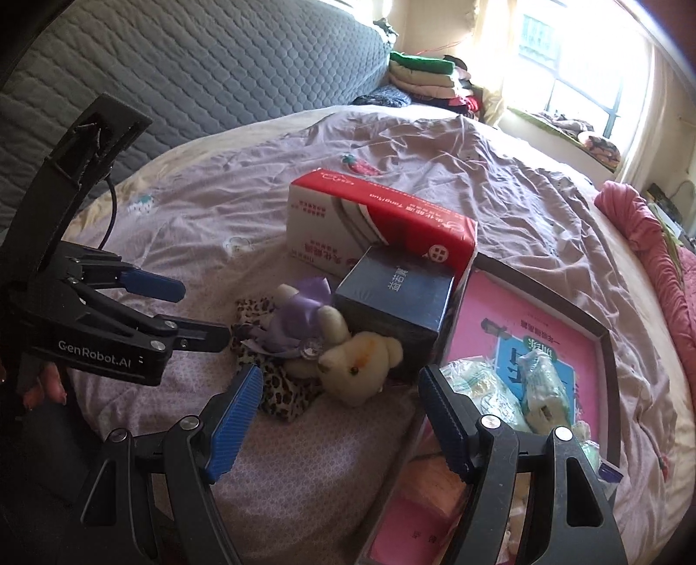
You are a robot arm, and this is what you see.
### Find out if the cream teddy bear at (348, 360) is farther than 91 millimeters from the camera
yes

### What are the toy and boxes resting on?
A bed with a rumpled, patterned cover

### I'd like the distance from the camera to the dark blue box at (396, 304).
about 175 millimeters

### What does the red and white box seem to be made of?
It seems to be made of printed cardboard.

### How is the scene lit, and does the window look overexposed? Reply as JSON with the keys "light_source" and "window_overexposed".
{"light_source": "daylight from the window", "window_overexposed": true}

